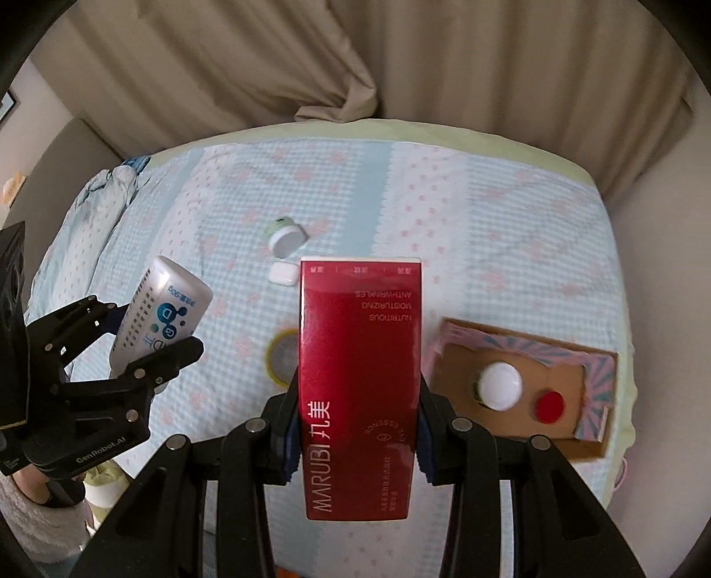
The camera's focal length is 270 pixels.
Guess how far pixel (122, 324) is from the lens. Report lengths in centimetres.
12.0
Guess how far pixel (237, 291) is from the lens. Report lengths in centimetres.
49.5
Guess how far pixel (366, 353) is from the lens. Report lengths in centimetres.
8.6
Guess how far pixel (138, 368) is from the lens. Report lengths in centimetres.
10.7
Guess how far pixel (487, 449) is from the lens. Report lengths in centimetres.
6.0
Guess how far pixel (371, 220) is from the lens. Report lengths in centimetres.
50.3
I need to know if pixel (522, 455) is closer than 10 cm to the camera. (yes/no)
Yes.
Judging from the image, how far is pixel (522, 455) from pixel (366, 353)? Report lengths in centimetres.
6.0
